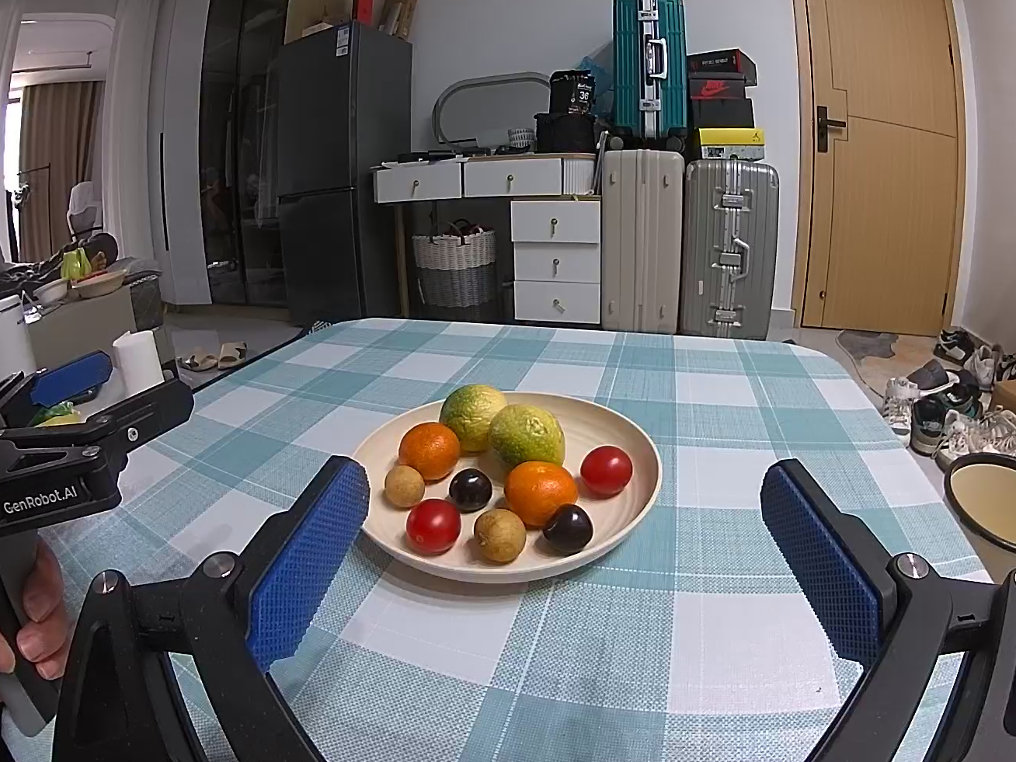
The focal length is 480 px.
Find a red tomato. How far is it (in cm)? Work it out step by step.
Position in the image: (605, 469)
Edges: (588, 487), (624, 452)
Apparent span = √((624 - 588)² + (487 - 452)²) = 50 px
Physical span ≈ 3.6 cm
Depth = focal length × physical span / apparent span = 480 × 3.6 / 50 = 34.6 cm
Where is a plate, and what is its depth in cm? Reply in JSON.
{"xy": [588, 424], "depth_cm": 41.7}
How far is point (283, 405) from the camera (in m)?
0.485
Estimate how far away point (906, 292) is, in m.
2.572
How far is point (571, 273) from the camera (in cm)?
208.4
